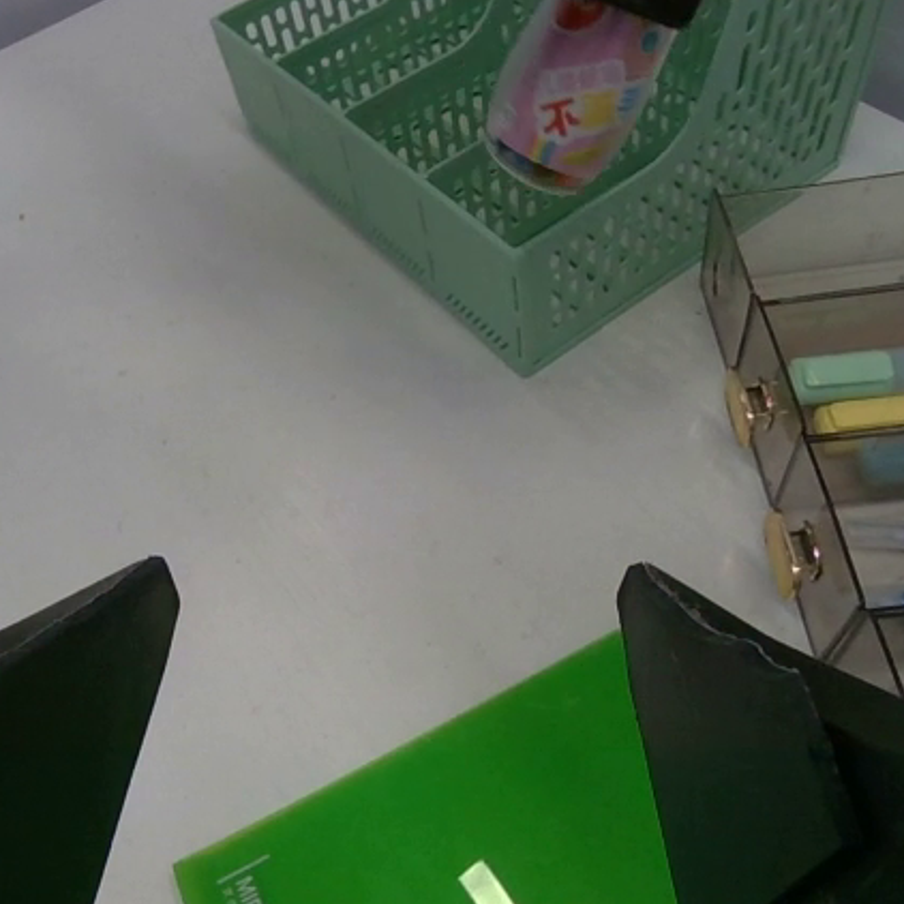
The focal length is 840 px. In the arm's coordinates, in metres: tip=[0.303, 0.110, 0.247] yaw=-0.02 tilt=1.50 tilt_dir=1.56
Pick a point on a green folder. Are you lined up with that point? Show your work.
Green folder: at (489, 857)
Where the gripper would land if it went straight down: (480, 856)
Gap right in the picture ~ 0.003 m
Gap up in the picture ~ -0.001 m
Picture right, in the arm's axes = (cos(yaw), sin(yaw)) = (cos(-0.02), sin(-0.02)) = (1.000, -0.020)
Picture up, in the arm's axes = (-sin(yaw), cos(yaw)) = (0.020, 1.000)
Move = gap right * picture right + gap up * picture up = 0.003 * (1.000, -0.020) + (-0.001) * (0.020, 1.000) = (0.003, -0.001) m
Goal = tip + move = (0.303, 0.110) + (0.003, -0.001) = (0.306, 0.109) m
Length of the move = sqrt(0.003**2 + (-0.001)**2) = 0.003 m
Lined up (within 0.02 m)? 0.003 < 0.02, so yes
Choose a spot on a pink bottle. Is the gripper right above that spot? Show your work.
Pink bottle: at (575, 82)
Where the gripper would land if it went straight down: (480, 856)
Gap right in the picture ~ 0.050 m
Gap up in the picture ~ 0.196 m
Picture right, in the arm's axes = (cos(yaw), sin(yaw)) = (cos(-0.02), sin(-0.02)) = (1.000, -0.020)
Picture up, in the arm's axes = (-sin(yaw), cos(yaw)) = (0.020, 1.000)
Move = gap right * picture right + gap up * picture up = 0.050 * (1.000, -0.020) + 0.196 * (0.020, 1.000) = (0.054, 0.195) m
Goal = tip + move = (0.303, 0.110) + (0.054, 0.195) = (0.357, 0.305) m
Length of the move = sqrt(0.054**2 + 0.195**2) = 0.202 m
Lined up (within 0.02 m)? 0.202 >= 0.02, so no
